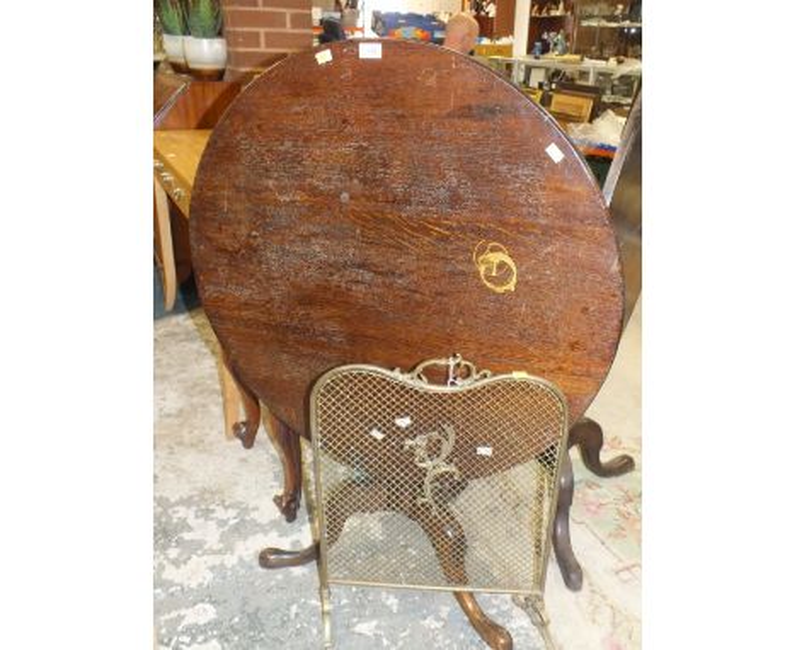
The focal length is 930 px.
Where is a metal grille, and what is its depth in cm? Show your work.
Position in the image: (435, 477)
Opposite edges: (315, 467), (554, 490)
Size in the image = √((554 - 315)² + (490 - 467)²) = 240 px
Actual size ≈ 48.5 cm
Distance = focal length × actual size / size in the image = 930 × 48.5 / 240 = 187.9 cm
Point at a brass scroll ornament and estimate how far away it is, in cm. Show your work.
Position in the image: (433, 463)
Opposite edges: (433, 513), (435, 431)
Size in the image = √((435 - 433)² + (513 - 431)²) = 82 px
Actual size ≈ 15.4 cm
Distance = focal length × actual size / size in the image = 930 × 15.4 / 82 = 174.7 cm
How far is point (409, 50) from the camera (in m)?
1.59
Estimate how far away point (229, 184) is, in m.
1.78
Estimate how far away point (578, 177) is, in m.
1.57
